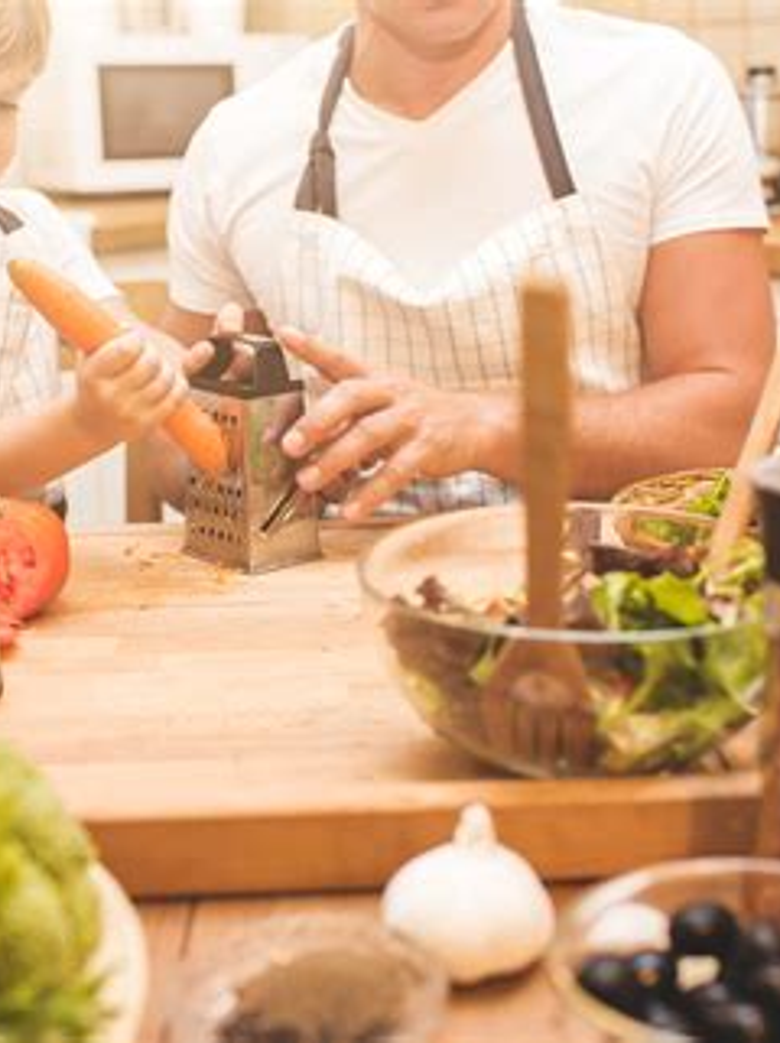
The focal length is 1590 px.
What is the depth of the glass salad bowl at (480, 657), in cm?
81.1
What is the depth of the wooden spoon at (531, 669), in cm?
75.6
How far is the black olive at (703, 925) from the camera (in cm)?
63.1
